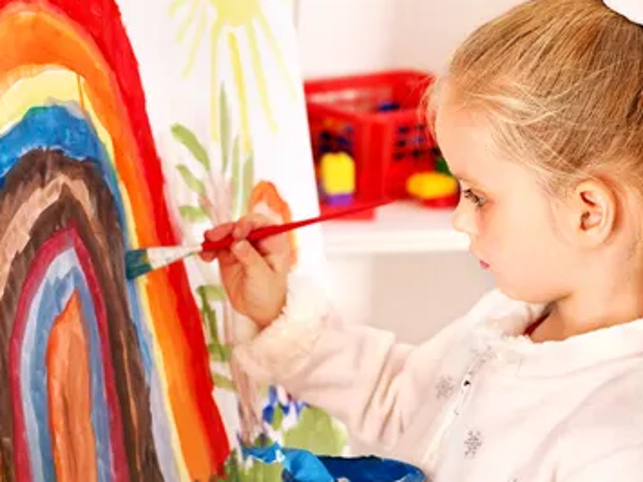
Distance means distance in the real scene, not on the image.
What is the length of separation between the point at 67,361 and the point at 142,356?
4.5 inches

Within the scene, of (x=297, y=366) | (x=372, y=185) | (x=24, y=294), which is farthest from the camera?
(x=372, y=185)

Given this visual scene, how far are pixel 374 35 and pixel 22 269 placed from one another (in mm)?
1164

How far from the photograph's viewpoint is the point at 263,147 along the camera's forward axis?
1.42 metres

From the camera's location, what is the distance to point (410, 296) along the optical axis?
2.30 metres

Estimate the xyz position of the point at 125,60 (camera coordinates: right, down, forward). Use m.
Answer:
(-0.15, -0.14, 1.21)

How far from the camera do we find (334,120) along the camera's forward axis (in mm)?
2019

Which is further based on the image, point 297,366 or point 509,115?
point 297,366

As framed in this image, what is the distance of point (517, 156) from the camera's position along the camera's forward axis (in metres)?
1.16

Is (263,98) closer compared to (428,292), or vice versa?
(263,98)

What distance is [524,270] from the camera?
3.93ft

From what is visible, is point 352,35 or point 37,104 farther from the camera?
point 352,35

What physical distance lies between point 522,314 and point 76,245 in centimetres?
40

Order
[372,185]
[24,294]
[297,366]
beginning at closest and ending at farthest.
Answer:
[24,294], [297,366], [372,185]

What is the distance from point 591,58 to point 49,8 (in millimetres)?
401

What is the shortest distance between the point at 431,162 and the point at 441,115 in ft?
3.00

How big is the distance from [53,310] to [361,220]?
3.08ft

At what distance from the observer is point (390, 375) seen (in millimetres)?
1439

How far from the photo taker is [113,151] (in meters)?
1.20

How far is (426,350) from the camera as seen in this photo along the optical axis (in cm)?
142

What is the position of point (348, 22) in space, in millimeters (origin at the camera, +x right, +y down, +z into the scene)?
(38, -304, 2133)

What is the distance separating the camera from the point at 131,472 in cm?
120

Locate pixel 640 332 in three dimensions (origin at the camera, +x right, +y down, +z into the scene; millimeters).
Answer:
(252, 72, 1193)
